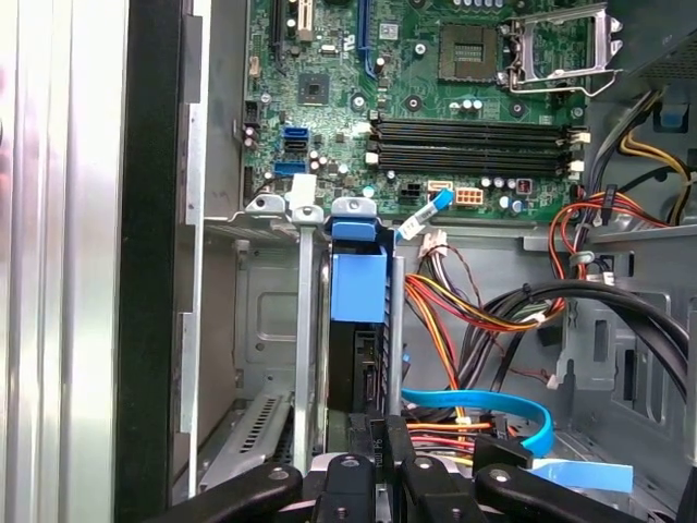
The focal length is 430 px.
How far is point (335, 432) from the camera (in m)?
0.173
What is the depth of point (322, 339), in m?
0.175
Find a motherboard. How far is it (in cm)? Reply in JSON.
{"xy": [378, 97], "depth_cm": 30.9}
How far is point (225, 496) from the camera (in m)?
0.094
